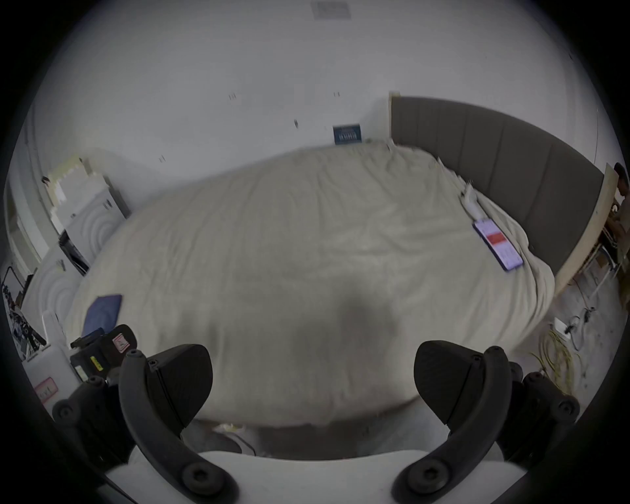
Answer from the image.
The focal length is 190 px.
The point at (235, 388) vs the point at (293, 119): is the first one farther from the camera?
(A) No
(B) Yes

A

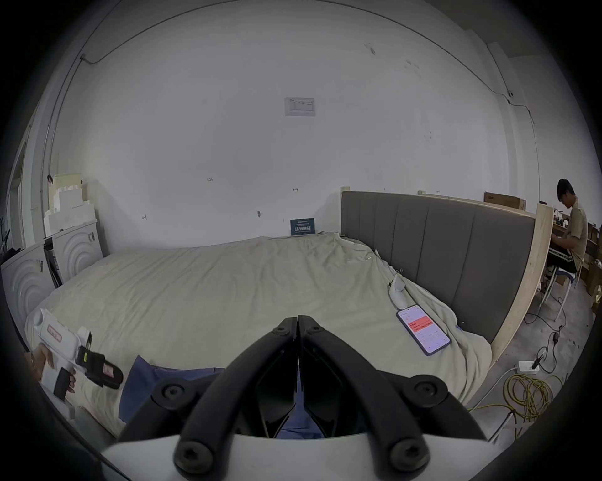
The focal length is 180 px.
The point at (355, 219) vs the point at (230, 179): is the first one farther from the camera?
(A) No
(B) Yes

A

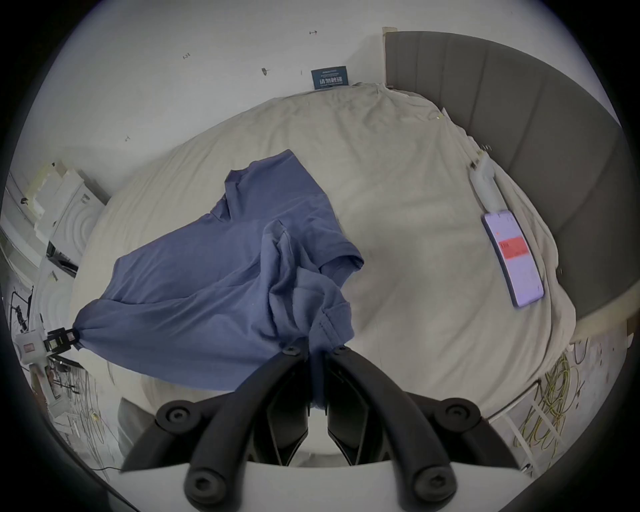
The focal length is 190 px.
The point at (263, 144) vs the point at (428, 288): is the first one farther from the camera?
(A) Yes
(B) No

A

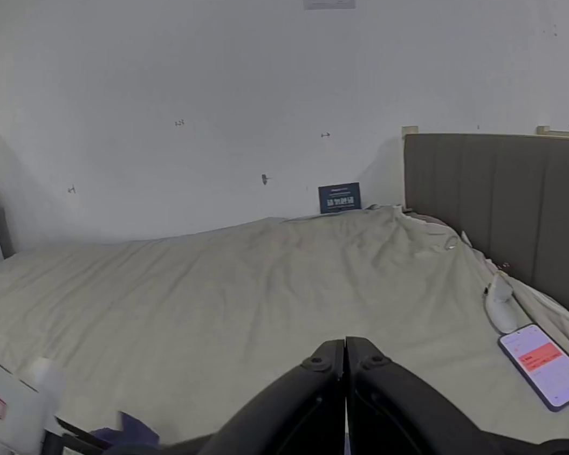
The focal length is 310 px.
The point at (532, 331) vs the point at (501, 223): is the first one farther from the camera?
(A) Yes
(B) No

B

